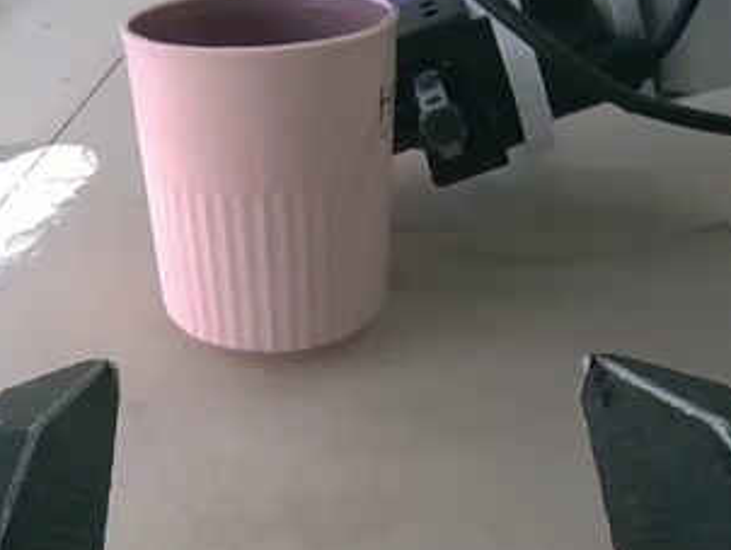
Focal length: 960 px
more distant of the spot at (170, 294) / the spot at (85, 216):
The spot at (85, 216)
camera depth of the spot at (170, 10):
31.7 centimetres
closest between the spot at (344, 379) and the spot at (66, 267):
The spot at (344, 379)
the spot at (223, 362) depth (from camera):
31.7 centimetres
